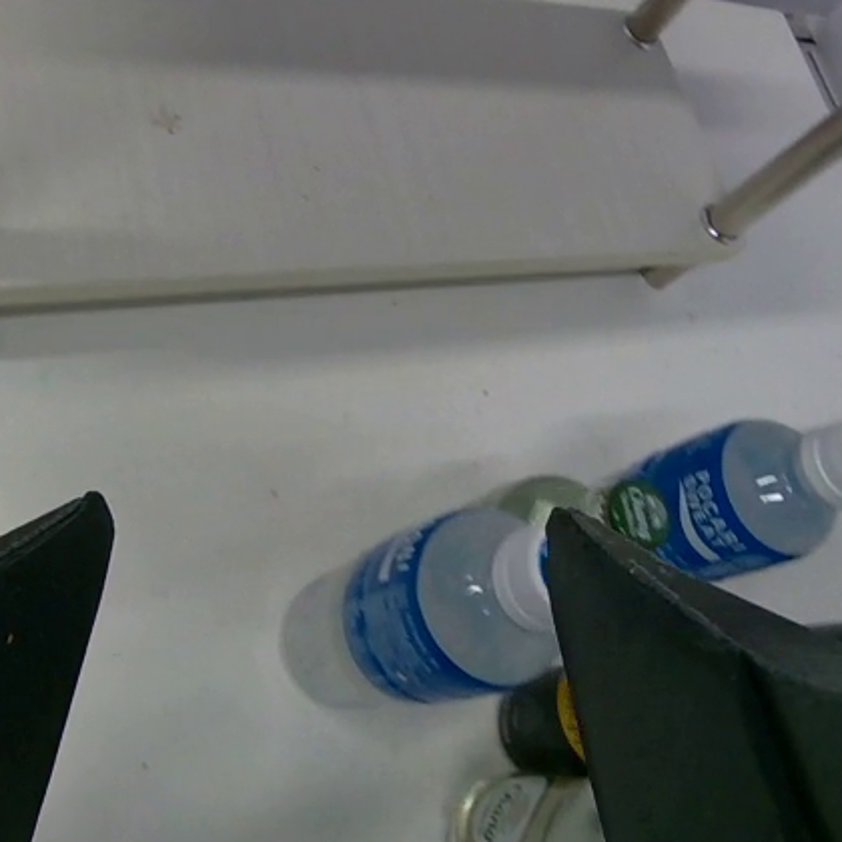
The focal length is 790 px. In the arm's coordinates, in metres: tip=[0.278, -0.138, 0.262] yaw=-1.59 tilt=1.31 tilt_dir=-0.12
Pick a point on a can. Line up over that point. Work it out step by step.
Can: pixel (526, 838)
Where the gripper would land: (153, 663)
Offset right in the image ≈ 0.148 m
Offset up in the image ≈ -0.068 m
Image right, in the arm's axes = (cos(yaw), sin(yaw)) = (cos(-1.59), sin(-1.59)) = (-0.019, -1.000)
Image up, in the arm's axes = (-sin(yaw), cos(yaw)) = (1.000, -0.019)
Move = offset right × image right + offset up × image up = 0.148 × (-0.019, -1.000) + (-0.068) × (1.000, -0.019) = (-0.071, -0.147) m
Goal = tip + move = (0.278, -0.138) + (-0.071, -0.147) = (0.207, -0.285) m
Length of the move = √((-0.071)² + (-0.147)²) = 0.163 m
Lined up already (within 0.02 m)? 0.163 ≥ 0.02, so no
